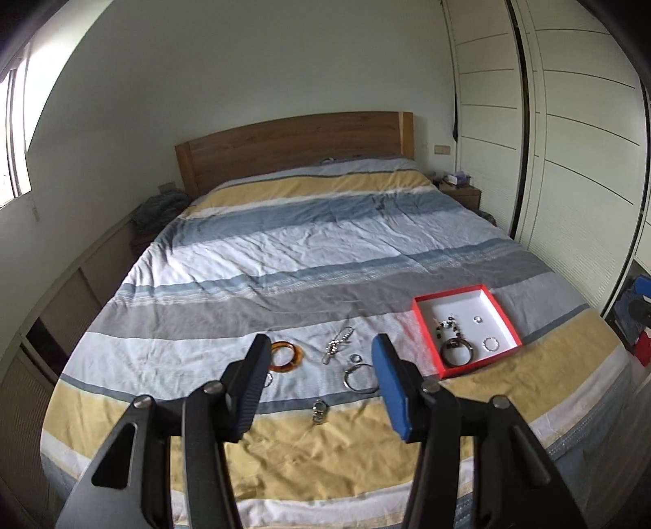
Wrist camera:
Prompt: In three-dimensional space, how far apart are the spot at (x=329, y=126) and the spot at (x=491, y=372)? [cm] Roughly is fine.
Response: The distance is about 179 cm.

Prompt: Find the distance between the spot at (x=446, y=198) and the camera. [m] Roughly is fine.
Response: About 1.22 m.

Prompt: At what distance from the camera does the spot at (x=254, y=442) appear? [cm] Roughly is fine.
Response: It's 34 cm away.

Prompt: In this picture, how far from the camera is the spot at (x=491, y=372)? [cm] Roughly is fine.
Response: 39 cm.

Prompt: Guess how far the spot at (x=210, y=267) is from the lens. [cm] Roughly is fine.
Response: That's 84 cm.

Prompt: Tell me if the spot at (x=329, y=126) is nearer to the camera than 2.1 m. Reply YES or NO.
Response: YES.

